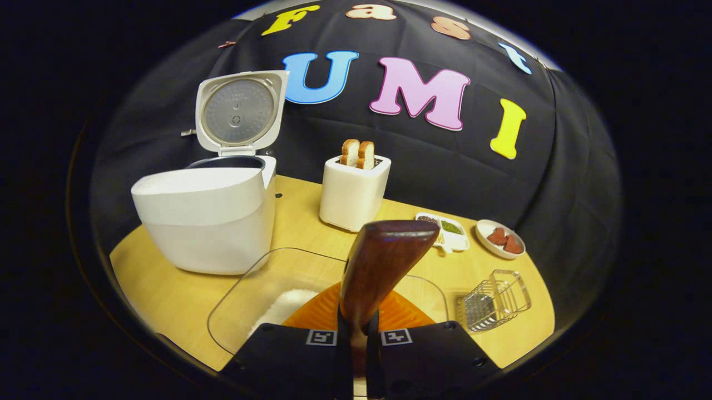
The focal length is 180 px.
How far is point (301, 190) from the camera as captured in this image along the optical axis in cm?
60.8

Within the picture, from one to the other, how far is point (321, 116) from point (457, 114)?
0.530 meters

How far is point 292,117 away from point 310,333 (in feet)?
2.561

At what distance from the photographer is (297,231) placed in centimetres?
39.6

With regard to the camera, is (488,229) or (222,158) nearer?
(222,158)

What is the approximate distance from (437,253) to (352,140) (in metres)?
0.357

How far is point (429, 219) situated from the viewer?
51.4cm

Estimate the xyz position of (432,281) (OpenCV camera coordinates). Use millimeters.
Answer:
(144, 167, 289)

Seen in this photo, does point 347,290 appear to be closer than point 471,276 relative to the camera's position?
Yes

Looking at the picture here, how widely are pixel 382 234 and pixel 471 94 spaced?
772 millimetres

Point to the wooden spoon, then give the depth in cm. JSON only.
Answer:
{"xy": [377, 266], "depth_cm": 7.0}

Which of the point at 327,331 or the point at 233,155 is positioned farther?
the point at 233,155

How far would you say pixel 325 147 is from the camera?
2.211ft

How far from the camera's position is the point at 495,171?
58.0cm

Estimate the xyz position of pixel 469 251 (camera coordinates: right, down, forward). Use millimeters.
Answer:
(299, 143, 391)

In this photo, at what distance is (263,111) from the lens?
0.311m

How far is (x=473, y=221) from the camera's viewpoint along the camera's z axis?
22.13 inches

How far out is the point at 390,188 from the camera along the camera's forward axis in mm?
706
